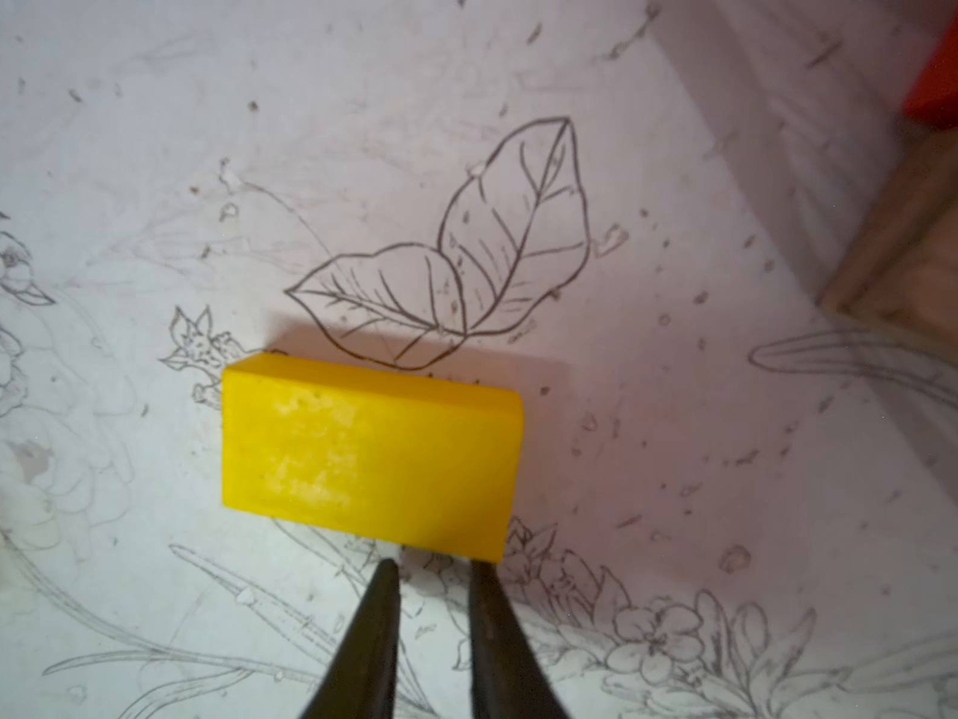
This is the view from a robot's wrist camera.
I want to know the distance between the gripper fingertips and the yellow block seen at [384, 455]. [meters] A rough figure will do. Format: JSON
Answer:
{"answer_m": 0.04}
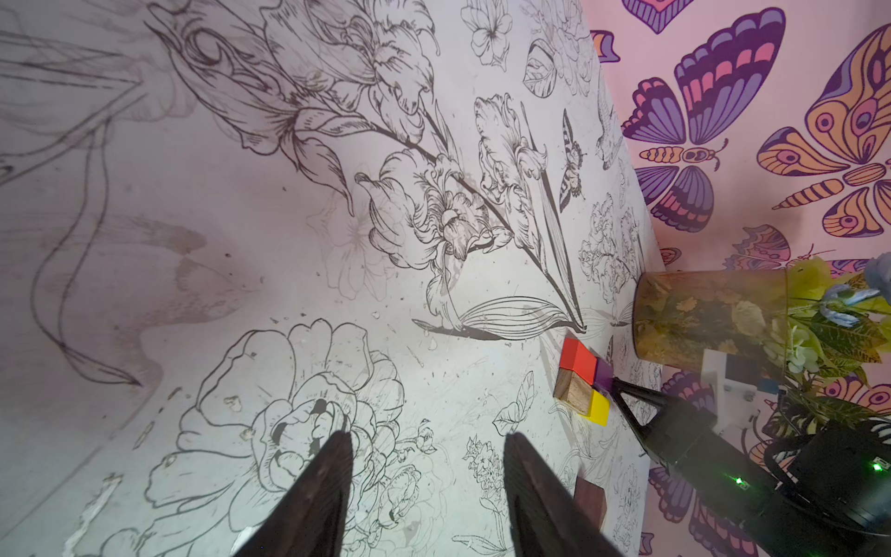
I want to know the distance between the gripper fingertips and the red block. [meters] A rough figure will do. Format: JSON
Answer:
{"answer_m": 0.27}
